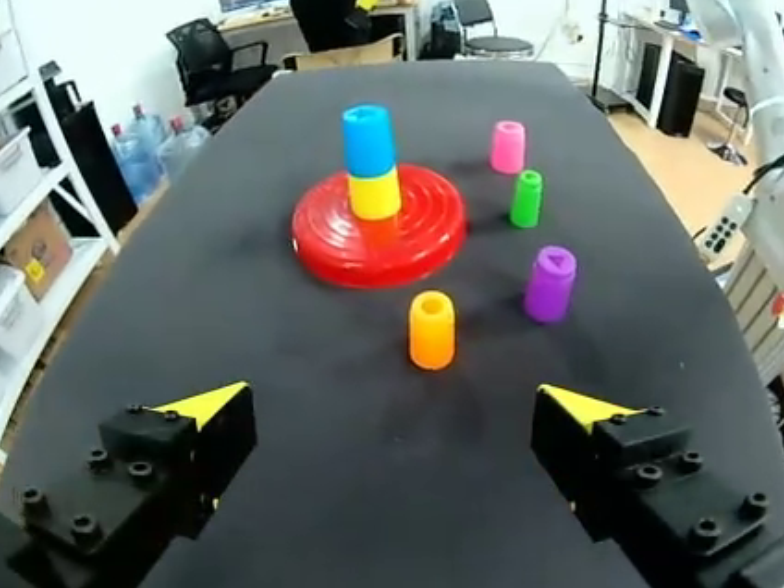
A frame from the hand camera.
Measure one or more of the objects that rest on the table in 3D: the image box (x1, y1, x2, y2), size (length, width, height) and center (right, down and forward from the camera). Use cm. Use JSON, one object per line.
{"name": "orange plastic cup", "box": [409, 290, 455, 370], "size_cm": [2.9, 2.7, 5.1], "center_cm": [2.8, 2.8, 26.6]}
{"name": "purple plastic cup", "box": [523, 246, 577, 324], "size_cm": [3.4, 3.0, 5.2], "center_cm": [11.8, -0.2, 28.3]}

